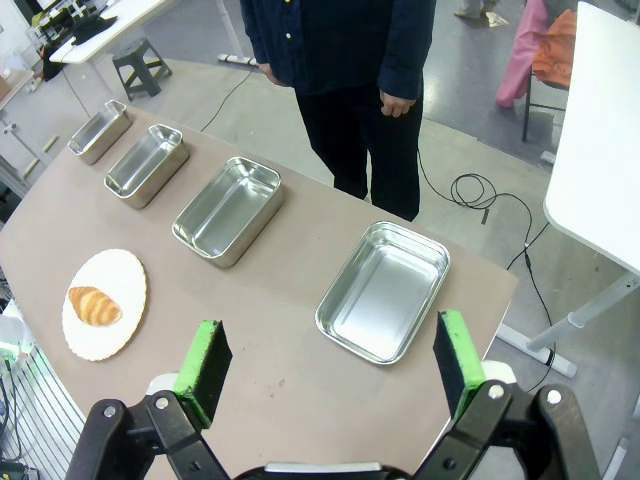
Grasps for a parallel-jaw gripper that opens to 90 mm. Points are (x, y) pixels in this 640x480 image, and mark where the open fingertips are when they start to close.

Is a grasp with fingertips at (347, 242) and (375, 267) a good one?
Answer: Yes

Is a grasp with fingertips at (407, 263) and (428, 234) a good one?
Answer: Yes

